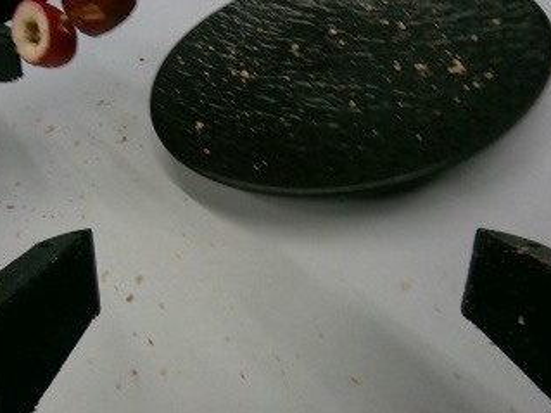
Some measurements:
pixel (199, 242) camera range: 17.5 centimetres
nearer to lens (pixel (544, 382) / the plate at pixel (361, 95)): pixel (544, 382)
